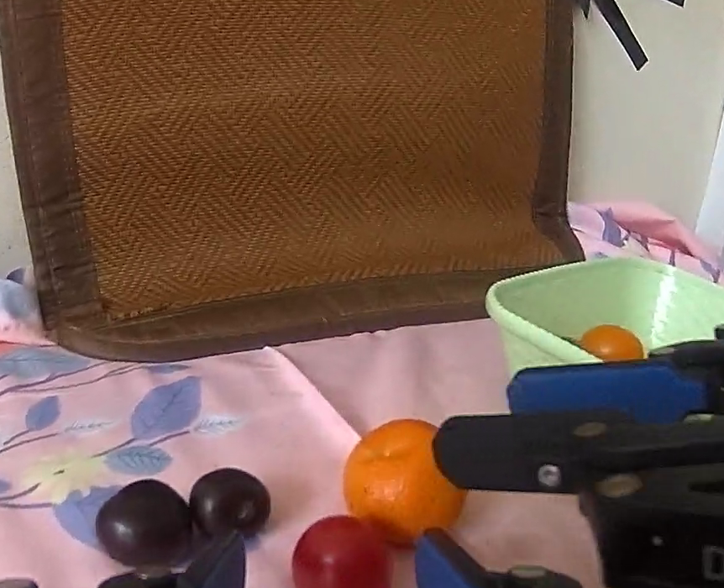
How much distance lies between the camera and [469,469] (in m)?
0.136

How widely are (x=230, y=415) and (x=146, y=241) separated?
15.9 cm

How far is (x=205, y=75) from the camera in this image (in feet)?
1.129

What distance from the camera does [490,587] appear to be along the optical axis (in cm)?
10.3

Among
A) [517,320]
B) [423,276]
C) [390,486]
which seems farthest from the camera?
[423,276]

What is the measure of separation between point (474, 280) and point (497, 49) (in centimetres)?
16.7

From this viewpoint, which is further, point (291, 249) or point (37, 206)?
point (291, 249)

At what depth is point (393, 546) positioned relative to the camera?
186mm

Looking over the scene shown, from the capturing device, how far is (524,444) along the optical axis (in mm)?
125

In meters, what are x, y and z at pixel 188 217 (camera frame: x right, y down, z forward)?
(-0.105, -0.049, 0.373)

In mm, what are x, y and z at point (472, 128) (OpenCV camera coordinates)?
(77, -118, 426)

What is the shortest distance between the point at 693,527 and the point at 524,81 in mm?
409

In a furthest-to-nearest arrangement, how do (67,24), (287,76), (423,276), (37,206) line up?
1. (423,276)
2. (287,76)
3. (37,206)
4. (67,24)

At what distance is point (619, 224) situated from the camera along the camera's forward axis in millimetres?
527

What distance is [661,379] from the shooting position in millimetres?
146

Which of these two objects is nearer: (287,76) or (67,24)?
(67,24)

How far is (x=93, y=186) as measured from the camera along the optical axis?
0.341 meters

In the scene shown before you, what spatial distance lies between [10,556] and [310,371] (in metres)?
0.164

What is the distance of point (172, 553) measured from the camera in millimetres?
165

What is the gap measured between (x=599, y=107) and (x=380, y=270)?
267mm

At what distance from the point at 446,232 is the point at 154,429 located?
27.0 cm

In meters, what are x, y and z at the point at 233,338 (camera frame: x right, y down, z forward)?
(-0.066, 0.022, 0.320)

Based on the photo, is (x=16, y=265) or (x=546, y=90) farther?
(x=546, y=90)
